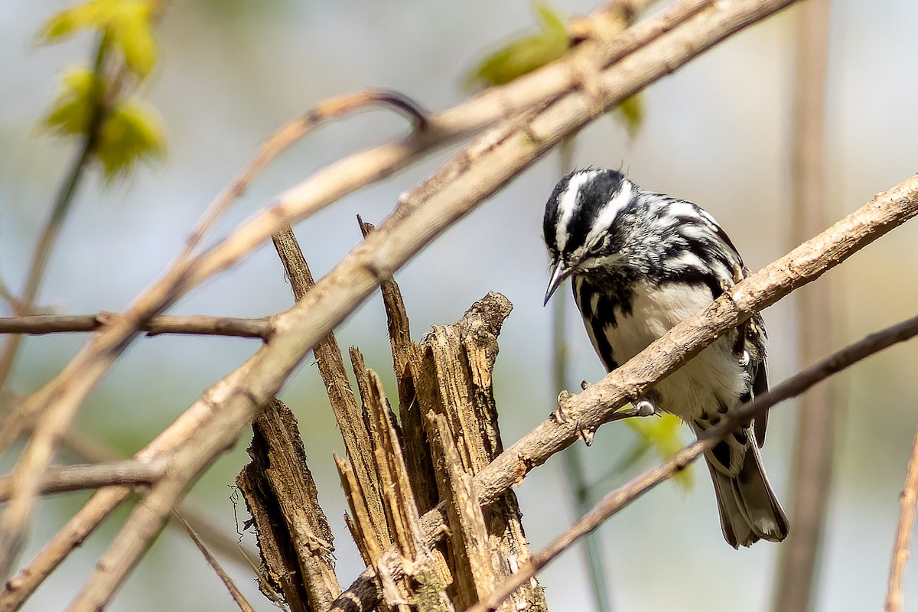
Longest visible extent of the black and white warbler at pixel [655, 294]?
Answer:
about 108 mm
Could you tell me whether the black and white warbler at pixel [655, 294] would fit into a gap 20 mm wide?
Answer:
no
